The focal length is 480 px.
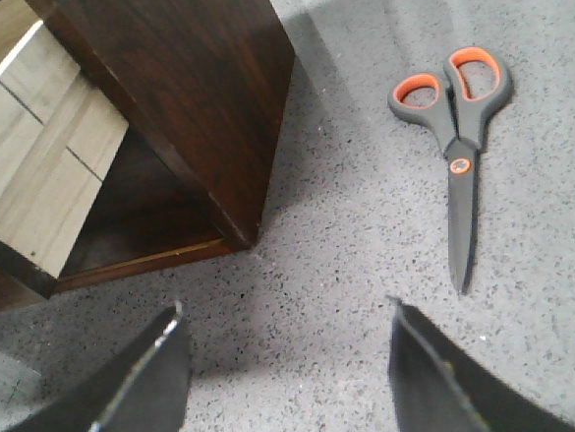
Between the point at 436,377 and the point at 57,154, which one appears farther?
the point at 57,154

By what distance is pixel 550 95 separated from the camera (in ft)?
0.826

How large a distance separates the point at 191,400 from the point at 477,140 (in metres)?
0.193

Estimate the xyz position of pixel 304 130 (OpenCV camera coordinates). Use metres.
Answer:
(0.012, -0.059, 0.333)

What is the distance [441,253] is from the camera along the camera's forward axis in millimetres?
222

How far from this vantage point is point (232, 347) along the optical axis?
24.6cm

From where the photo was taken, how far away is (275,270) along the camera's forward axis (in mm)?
263

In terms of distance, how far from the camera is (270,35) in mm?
359

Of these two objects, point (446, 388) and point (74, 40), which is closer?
point (446, 388)

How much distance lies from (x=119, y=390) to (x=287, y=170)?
9.53 inches

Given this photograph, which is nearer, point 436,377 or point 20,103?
point 436,377

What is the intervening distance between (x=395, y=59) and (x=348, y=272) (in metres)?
0.175

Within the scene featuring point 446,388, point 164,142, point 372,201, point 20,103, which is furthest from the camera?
point 372,201

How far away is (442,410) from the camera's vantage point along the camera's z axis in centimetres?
7.9

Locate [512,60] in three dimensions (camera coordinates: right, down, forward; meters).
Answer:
(0.131, -0.091, 0.282)

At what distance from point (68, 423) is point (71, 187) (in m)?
0.131

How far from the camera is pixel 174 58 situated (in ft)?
0.762

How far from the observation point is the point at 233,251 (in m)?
0.284

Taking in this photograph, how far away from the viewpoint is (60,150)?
182 mm

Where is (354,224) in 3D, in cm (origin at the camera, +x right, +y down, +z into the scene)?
(3.6, 0.5, 25.8)

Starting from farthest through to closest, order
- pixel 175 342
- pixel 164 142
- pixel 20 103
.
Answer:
pixel 164 142, pixel 20 103, pixel 175 342

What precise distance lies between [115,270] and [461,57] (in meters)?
0.255

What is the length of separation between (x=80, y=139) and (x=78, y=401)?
137 mm
